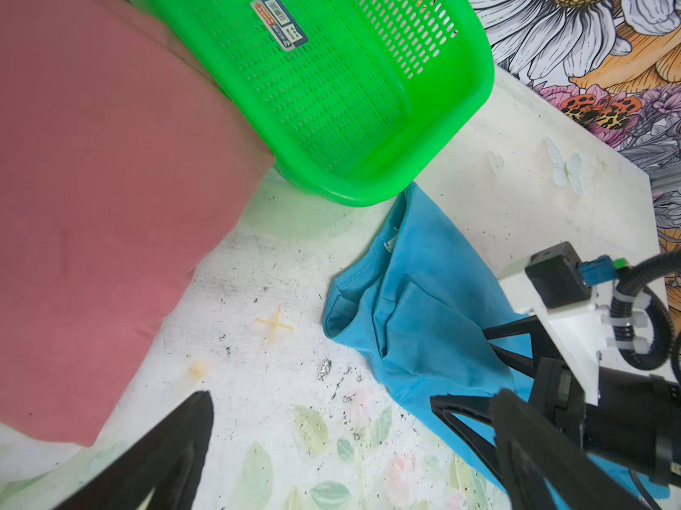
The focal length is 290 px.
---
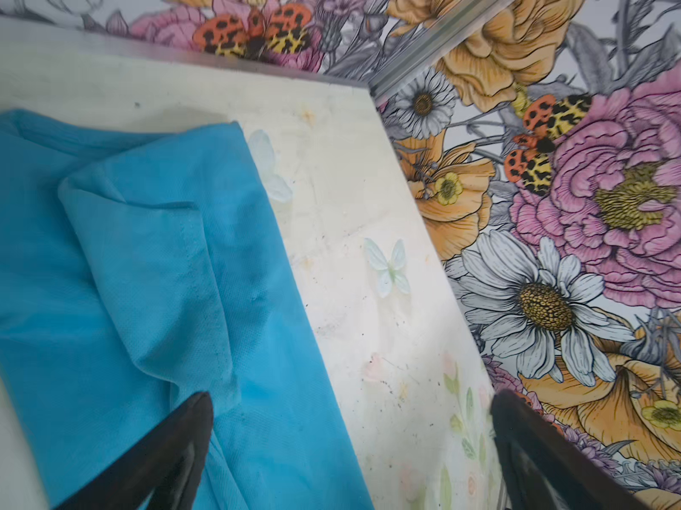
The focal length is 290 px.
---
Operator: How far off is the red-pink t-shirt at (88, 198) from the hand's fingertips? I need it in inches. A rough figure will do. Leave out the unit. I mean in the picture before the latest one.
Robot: 7
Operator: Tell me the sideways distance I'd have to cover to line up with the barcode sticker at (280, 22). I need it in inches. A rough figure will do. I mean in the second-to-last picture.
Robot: left: 3
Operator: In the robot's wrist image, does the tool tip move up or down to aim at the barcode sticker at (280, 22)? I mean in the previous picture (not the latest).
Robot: up
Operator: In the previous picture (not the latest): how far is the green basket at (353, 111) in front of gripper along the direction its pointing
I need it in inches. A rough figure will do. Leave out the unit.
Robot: 11
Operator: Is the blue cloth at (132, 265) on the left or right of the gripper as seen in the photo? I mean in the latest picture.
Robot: left
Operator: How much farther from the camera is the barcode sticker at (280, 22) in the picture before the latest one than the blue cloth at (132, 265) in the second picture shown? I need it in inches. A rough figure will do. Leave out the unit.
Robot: 4
